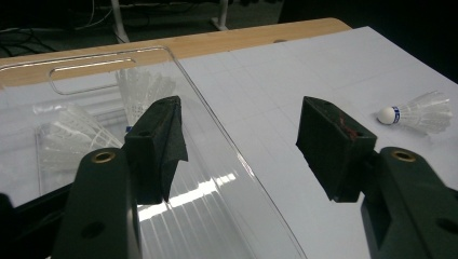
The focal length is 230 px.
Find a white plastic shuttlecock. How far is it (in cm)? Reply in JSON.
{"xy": [145, 87], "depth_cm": 23.4}
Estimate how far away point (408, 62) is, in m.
0.494
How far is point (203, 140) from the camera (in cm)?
27.8
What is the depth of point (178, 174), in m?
0.244
